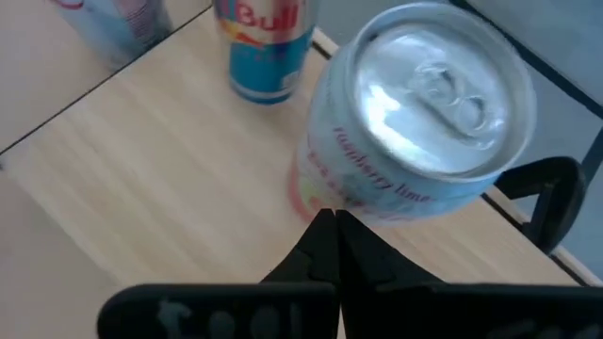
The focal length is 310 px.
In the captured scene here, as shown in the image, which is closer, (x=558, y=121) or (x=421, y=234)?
(x=421, y=234)

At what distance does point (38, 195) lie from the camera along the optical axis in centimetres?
17.8

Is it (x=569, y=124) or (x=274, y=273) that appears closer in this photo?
(x=274, y=273)

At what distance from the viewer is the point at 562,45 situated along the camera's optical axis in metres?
1.503

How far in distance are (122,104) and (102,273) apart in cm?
12.0

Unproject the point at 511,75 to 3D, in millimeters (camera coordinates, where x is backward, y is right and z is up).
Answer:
(-97, 65, 30)

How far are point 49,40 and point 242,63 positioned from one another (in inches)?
8.49

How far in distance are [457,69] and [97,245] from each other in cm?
20.2

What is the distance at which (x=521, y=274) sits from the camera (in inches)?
8.01

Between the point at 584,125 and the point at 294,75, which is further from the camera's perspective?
the point at 584,125

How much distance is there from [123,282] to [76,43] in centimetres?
22.0

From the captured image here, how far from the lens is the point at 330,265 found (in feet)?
0.219

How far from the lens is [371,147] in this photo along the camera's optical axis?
91 mm

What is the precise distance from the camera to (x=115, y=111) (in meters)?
0.199

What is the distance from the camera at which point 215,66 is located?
0.716ft

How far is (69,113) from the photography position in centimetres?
19.4

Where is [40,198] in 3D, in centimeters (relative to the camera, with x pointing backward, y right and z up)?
(-17.8, -15.8, -1.6)
